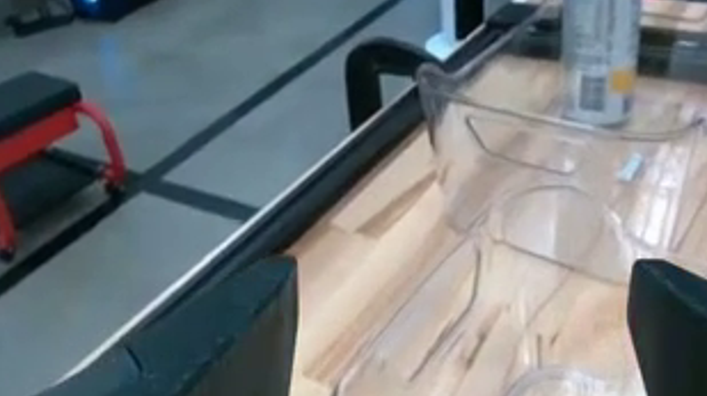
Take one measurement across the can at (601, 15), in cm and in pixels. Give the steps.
Real span ≈ 5.7 cm
Edge pixels: (564, 13), (639, 19)
Span in pixels = sqrt((639 - 564)^2 + (19 - 13)^2) = 75 px
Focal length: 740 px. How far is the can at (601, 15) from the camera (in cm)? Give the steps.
Depth = focal length * real span / span in pixels = 740 * 5.7 / 75 = 56.2 cm
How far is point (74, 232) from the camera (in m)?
2.010
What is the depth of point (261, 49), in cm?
301.6
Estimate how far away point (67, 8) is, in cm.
356.2
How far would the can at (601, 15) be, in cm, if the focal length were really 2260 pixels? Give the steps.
Depth = focal length * real span / span in pixels = 2260 * 5.7 / 75 = 171.8 cm
